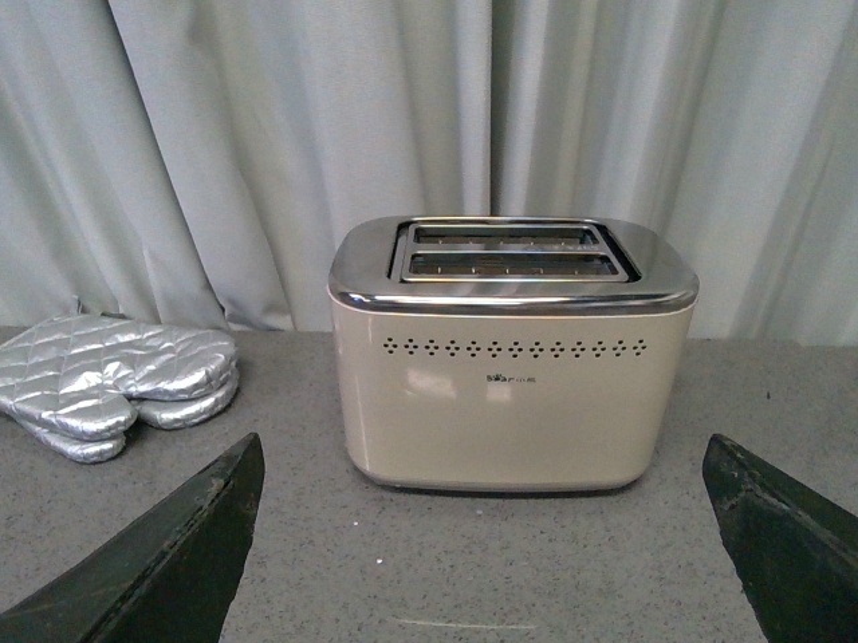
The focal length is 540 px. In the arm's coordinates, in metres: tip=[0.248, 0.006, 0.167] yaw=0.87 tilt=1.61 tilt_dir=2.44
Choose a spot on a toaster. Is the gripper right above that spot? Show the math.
Toaster: pixel (516, 390)
Spot straight below the gripper: below the image
Gap right in the image ≈ 0.045 m
Gap up in the image ≈ 0.218 m
Image right, in the arm's axes = (cos(yaw), sin(yaw)) = (cos(0.87), sin(0.87)) = (0.645, 0.764)
Image up, in the arm's axes = (-sin(yaw), cos(yaw)) = (-0.764, 0.645)
Move = gap right × image right + gap up × image up = 0.045 × (0.645, 0.764) + 0.218 × (-0.764, 0.645) = (-0.138, 0.175) m
Goal = tip + move = (0.248, 0.006) + (-0.138, 0.175) = (0.110, 0.181) m
Length of the move = √((-0.138)² + 0.175²) = 0.223 m
Lined up (within 0.02 m)? 0.223 ≥ 0.02, so no
